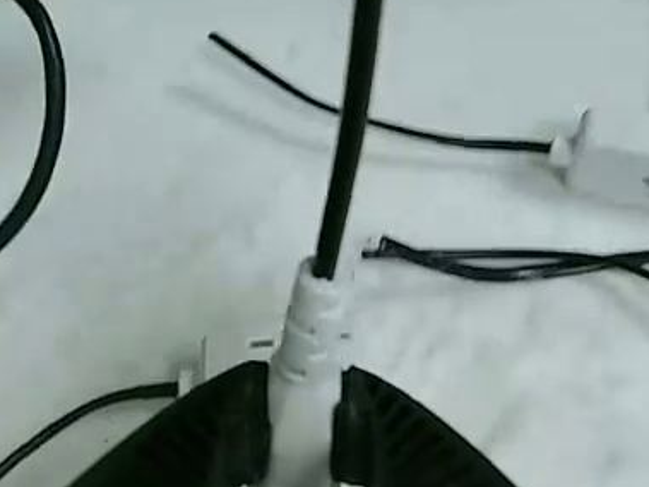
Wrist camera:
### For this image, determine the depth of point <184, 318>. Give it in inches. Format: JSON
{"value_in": 10.2}

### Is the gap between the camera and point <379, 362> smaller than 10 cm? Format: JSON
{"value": false}

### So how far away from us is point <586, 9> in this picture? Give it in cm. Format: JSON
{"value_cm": 33.1}

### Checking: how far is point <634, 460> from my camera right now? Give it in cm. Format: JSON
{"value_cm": 21.8}

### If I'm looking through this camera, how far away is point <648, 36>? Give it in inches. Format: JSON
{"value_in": 12.6}

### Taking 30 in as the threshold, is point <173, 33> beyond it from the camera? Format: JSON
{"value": false}

